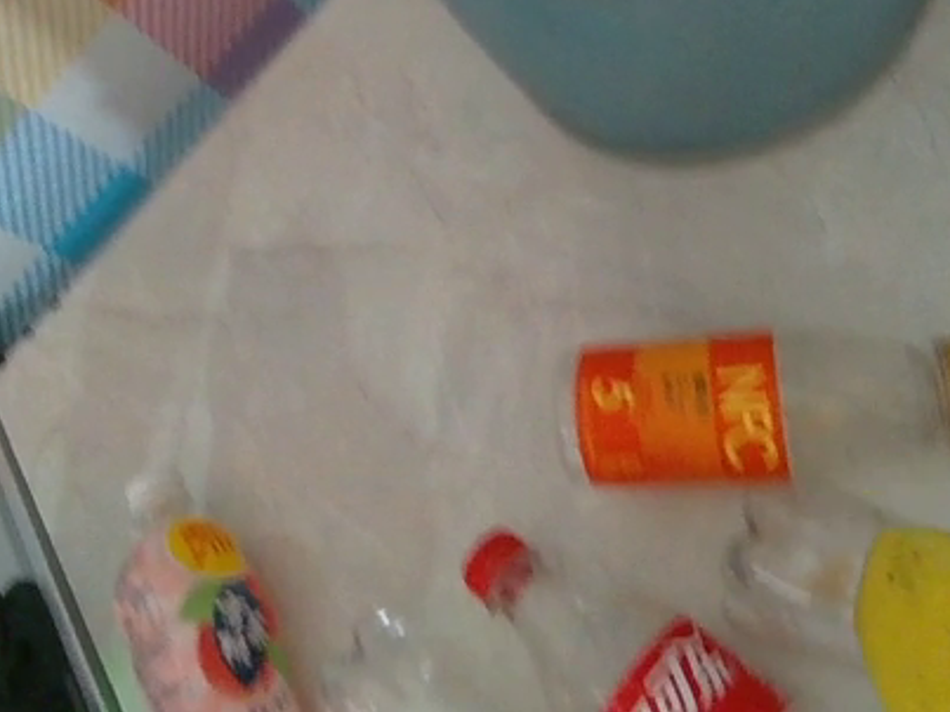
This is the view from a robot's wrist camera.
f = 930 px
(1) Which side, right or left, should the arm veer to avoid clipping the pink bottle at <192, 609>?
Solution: right
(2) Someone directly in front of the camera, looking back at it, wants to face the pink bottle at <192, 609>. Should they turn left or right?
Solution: right
